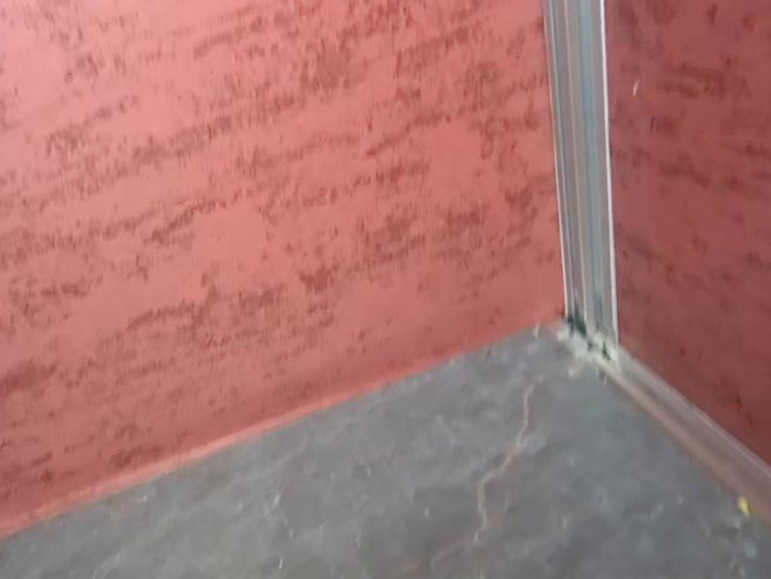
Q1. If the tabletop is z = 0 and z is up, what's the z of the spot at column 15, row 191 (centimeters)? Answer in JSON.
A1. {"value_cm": 26}

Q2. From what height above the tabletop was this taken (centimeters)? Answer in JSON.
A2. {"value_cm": 36}

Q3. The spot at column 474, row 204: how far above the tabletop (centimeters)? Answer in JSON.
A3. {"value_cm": 12}

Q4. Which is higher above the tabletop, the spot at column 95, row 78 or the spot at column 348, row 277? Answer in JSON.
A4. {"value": "spot at column 95, row 78"}

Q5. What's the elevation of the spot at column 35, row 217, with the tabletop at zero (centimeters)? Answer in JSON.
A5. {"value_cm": 24}

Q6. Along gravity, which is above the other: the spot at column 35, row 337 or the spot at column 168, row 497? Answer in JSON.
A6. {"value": "spot at column 35, row 337"}

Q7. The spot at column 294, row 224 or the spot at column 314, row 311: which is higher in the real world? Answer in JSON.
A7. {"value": "spot at column 294, row 224"}

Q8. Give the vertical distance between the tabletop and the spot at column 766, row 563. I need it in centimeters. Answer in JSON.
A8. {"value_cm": 0}

